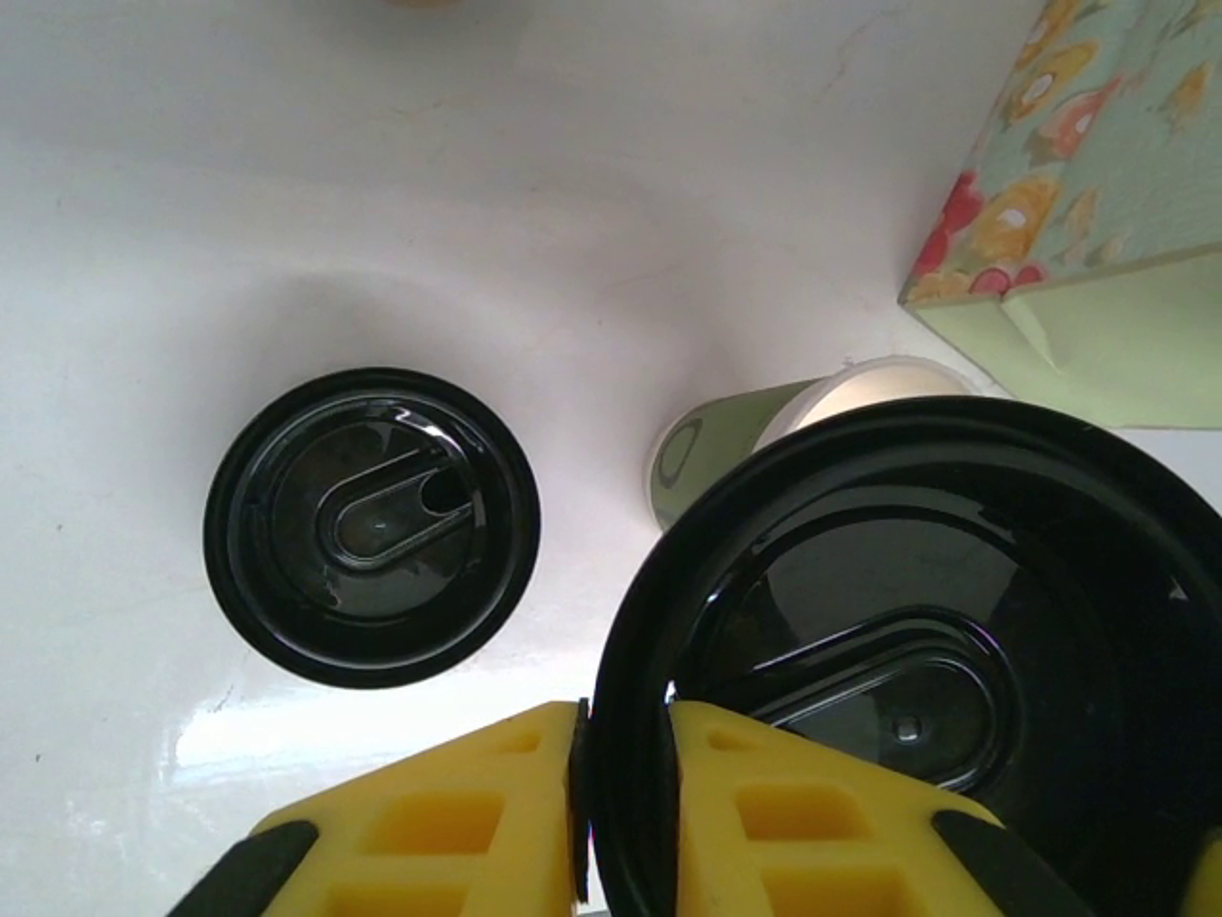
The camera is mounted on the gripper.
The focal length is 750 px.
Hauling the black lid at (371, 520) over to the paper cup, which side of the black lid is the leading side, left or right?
right

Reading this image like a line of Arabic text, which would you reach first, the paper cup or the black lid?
the paper cup

